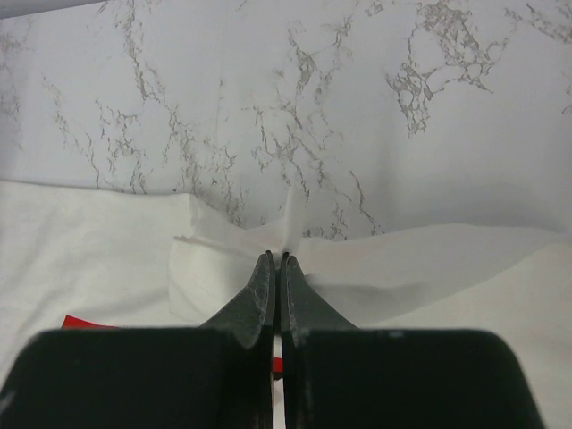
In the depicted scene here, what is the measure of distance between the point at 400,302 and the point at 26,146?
37.7 cm

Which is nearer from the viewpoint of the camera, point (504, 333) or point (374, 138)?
point (504, 333)

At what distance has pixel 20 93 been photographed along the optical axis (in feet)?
1.168

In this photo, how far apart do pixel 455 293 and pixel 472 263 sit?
0.071 ft

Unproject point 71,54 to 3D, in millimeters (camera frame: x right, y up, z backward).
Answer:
(-208, 157, -339)

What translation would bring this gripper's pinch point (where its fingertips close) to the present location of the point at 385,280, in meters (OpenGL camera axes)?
(0.068, -0.021, -0.078)

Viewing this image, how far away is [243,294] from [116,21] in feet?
1.106

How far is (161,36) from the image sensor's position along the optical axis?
0.307 metres

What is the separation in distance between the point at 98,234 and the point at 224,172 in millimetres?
132

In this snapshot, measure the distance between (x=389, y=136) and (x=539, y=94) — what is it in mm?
92

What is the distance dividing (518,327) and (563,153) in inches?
4.23

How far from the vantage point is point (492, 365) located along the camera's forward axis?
0.104 feet

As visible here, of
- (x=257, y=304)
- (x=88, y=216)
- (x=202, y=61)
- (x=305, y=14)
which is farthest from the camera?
(x=88, y=216)

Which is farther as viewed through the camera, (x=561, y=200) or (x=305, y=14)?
(x=305, y=14)

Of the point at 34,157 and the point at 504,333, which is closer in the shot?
the point at 504,333

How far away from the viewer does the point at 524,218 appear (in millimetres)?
210

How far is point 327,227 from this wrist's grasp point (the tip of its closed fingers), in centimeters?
10.4

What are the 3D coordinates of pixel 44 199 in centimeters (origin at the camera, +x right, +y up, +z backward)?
(-23.0, 1.5, -33.2)

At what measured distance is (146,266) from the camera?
0.950 feet

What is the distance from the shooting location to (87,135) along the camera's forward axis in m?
0.323

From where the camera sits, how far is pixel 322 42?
26.1cm

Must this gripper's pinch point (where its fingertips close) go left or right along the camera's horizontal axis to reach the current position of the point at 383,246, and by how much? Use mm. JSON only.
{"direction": "right", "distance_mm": 68}

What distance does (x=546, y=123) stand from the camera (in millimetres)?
211

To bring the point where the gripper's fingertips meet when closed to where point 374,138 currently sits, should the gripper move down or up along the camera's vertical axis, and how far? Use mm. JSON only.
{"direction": "up", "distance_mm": 74}

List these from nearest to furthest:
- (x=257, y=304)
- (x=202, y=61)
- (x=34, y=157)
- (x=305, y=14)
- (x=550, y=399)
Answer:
(x=257, y=304), (x=550, y=399), (x=305, y=14), (x=202, y=61), (x=34, y=157)

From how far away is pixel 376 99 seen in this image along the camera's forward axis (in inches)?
9.61

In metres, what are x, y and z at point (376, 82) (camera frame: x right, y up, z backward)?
(0.065, 0.094, -0.245)
